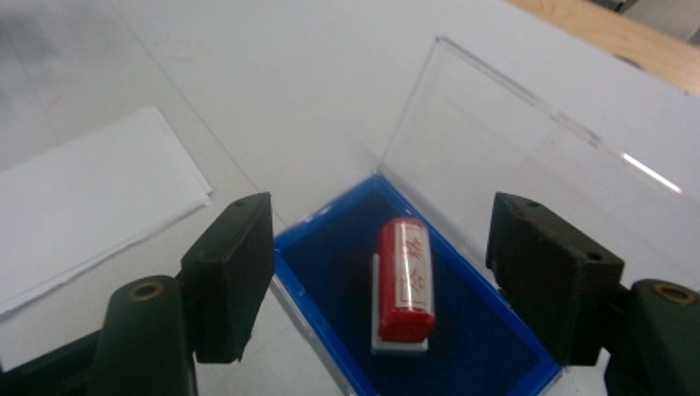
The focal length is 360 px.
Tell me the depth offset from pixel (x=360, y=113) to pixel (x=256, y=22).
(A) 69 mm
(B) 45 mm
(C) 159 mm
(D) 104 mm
(A) 69 mm
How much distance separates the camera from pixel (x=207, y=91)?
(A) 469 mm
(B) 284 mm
(B) 284 mm
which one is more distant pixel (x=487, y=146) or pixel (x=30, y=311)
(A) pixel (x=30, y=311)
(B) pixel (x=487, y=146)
(B) pixel (x=487, y=146)
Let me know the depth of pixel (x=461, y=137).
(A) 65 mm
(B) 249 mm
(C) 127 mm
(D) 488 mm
(B) 249 mm
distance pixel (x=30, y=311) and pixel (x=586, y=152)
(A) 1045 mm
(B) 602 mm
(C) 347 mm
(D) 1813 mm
(C) 347 mm
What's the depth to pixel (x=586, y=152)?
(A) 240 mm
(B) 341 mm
(A) 240 mm
